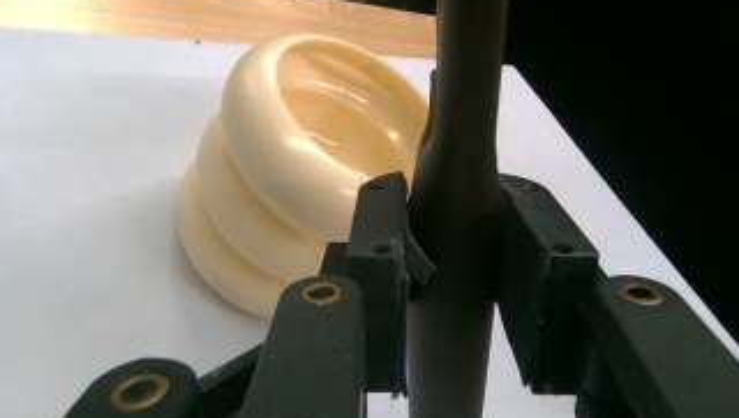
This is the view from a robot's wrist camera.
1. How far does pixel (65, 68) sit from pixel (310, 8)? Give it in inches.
10.2 in
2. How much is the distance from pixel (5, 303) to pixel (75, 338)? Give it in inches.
1.1 in
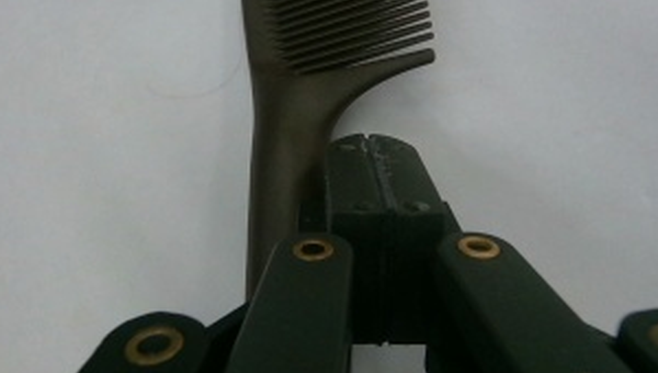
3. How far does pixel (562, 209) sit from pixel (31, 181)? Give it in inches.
5.6 in
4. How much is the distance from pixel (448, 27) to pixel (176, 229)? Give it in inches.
3.4 in
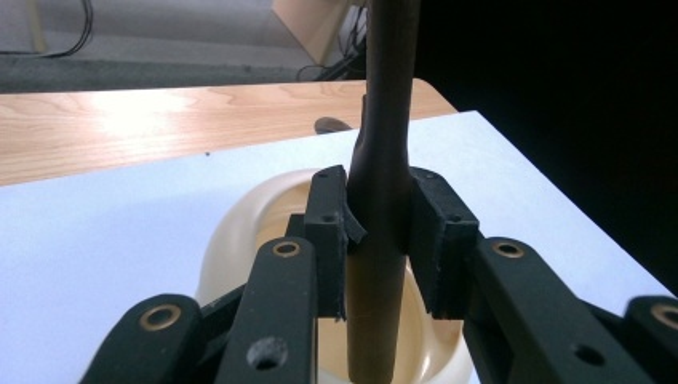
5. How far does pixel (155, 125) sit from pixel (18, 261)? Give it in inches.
5.7 in
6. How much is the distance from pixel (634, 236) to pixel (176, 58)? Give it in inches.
67.3 in
